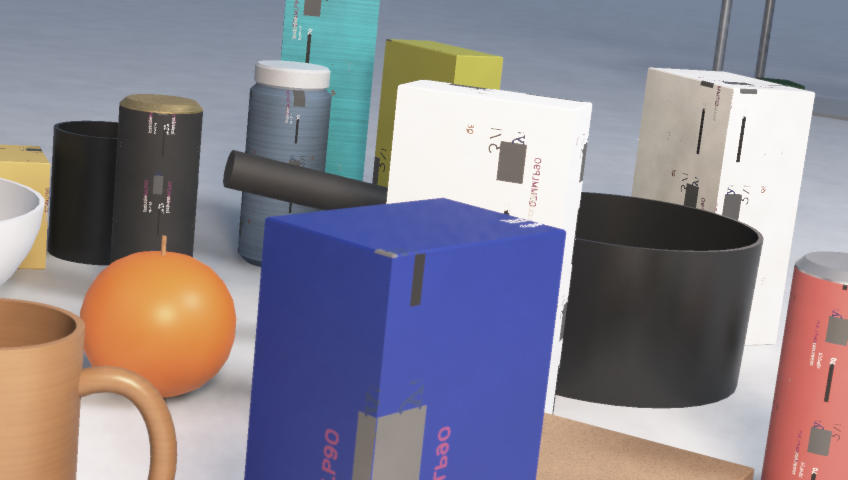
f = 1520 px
The can near x=156, y=174 lies at a distance from the pot near x=617, y=295 of about 30.2 centimeters.
The spot at x=178, y=26 lies at a distance from the spot at x=303, y=321 of about 249.2 centimeters.
The spot at x=443, y=187 lies at a distance from the spot at x=618, y=49 of about 277.5 centimeters.
The spot at x=784, y=301 lies at a distance from the spot at x=372, y=459 of about 74.6 centimeters.
The camera is separated from the spot at x=618, y=49 by 348.1 centimeters.
The scene depth at the can near x=156, y=174 is 95.8 centimeters.
